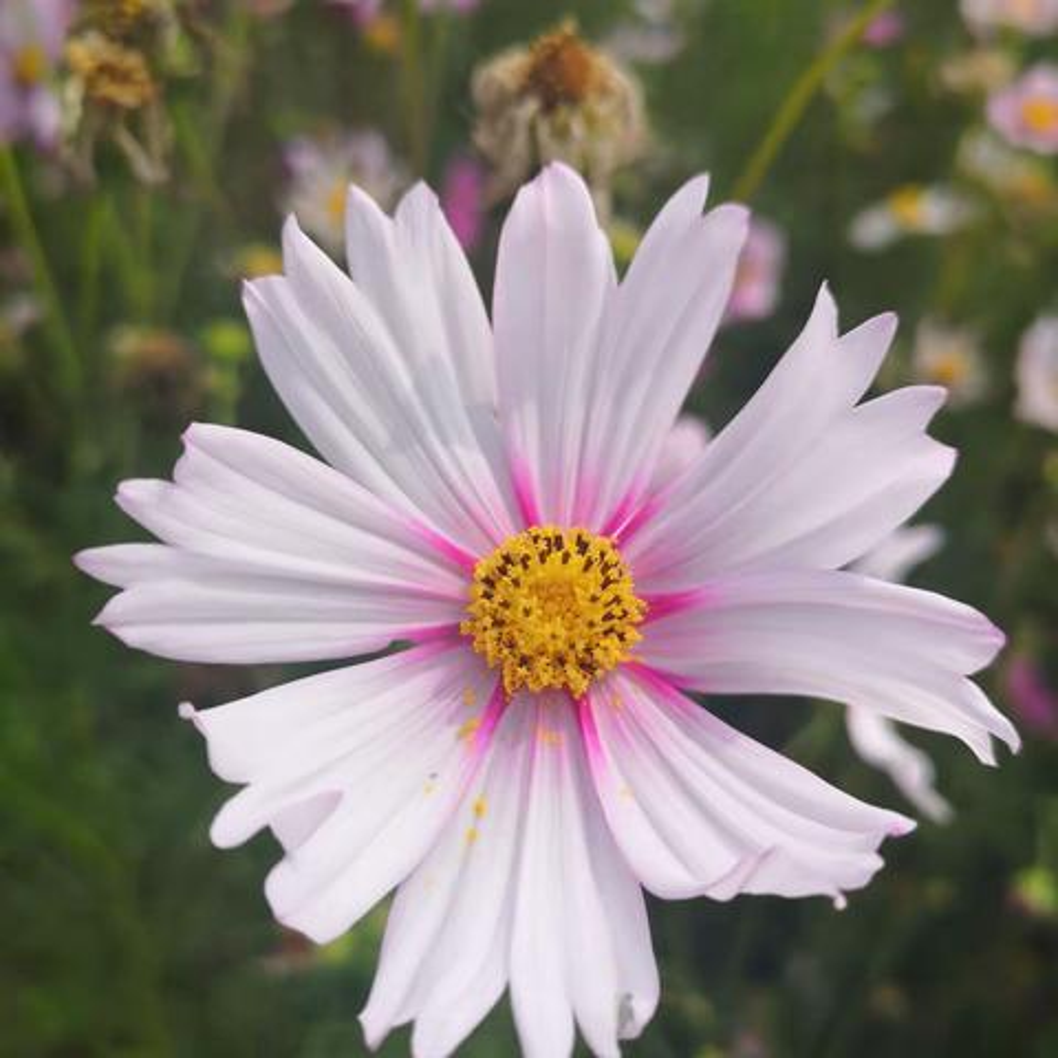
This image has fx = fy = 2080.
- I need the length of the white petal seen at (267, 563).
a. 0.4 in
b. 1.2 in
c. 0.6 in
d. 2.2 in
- b
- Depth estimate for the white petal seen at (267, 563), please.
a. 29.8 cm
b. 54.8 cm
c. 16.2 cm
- c
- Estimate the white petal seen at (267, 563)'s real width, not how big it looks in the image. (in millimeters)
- 17 mm
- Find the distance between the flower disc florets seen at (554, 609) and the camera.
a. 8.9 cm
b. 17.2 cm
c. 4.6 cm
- b
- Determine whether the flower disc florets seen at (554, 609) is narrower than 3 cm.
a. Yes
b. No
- a
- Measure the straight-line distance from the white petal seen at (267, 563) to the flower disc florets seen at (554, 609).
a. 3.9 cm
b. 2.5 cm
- b
